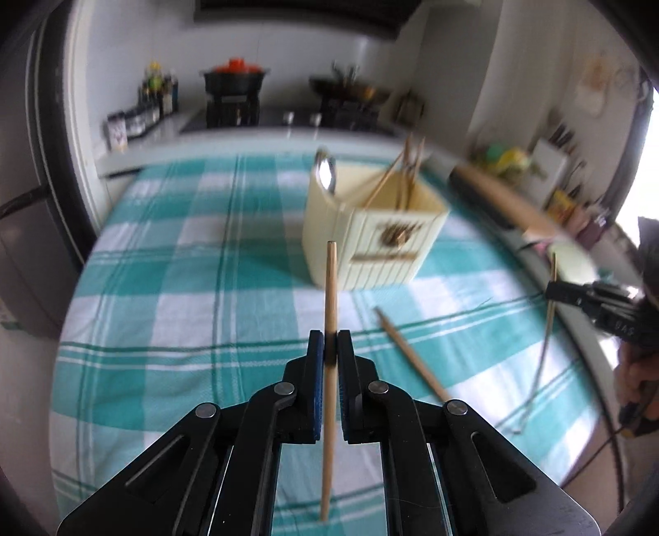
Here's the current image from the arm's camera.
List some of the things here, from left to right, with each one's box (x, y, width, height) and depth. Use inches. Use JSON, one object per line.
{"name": "teal checkered tablecloth", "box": [50, 155, 547, 381], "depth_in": 11.7}
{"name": "seasoning jar", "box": [125, 106, 22, 33], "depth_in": 19.4}
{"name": "seasoning jar", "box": [137, 101, 17, 29], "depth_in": 20.9}
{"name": "seasoning jar", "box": [147, 100, 14, 28], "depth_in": 23.3}
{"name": "black gas stove", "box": [181, 96, 215, 41], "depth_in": 27.1}
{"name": "black pot", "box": [203, 70, 66, 26], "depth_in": 23.3}
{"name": "cream utensil holder", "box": [302, 161, 147, 129], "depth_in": 11.3}
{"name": "frying pan", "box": [309, 77, 82, 29], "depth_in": 27.2}
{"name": "metal spoon", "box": [314, 148, 23, 48], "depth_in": 12.2}

